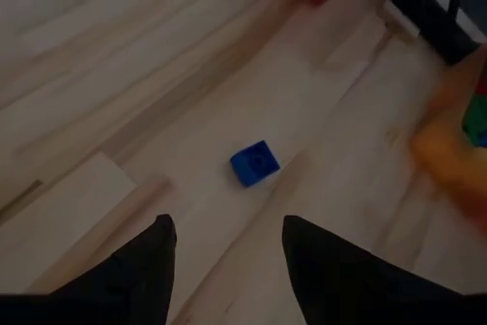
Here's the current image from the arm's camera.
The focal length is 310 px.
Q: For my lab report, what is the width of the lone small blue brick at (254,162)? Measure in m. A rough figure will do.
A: My estimate is 0.04 meters.
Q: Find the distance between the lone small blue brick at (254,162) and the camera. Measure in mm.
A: It's 288 millimeters away.
